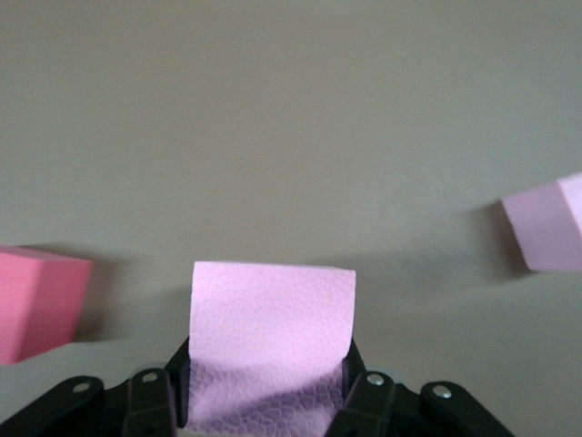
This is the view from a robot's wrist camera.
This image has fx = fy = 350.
1. 6 inches: is the surface at column 46, row 34 farther than that from the camera?
(A) No (B) Yes
(B) Yes
2. Please determine how far apart the surface at column 457, row 103 and the surface at column 59, row 341 are.
(A) 7.8 inches (B) 14.0 inches (C) 25.1 inches (D) 4.4 inches
(B) 14.0 inches
3. Give me the direct distance from the surface at column 383, row 293 to the surface at column 561, row 25.
(A) 2.0 inches (B) 3.6 inches (C) 11.5 inches (D) 6.4 inches
(C) 11.5 inches
